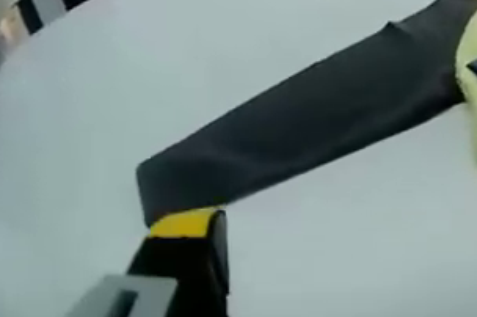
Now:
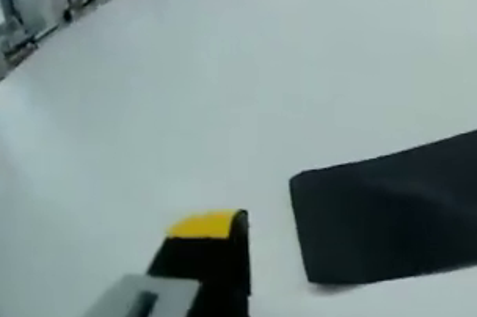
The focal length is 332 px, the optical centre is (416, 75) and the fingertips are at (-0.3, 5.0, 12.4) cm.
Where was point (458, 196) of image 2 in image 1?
[233, 152]
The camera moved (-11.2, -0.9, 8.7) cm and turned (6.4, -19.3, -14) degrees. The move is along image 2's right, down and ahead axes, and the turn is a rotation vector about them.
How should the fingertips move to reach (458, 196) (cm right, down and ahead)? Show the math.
In image 1: (233, 152)
Lens distortion: too large to triangulate
Estimated depth ~ 19.9 cm
Right of the camera ~ 2.7 cm
Down from the camera ~ 7.7 cm
Offset = (right, down, depth) - fingertips = (2.7, 7.7, 19.9) - (-0.3, 5.0, 12.4) = (3.0, 2.7, 7.5) cm
Between the fingers? no
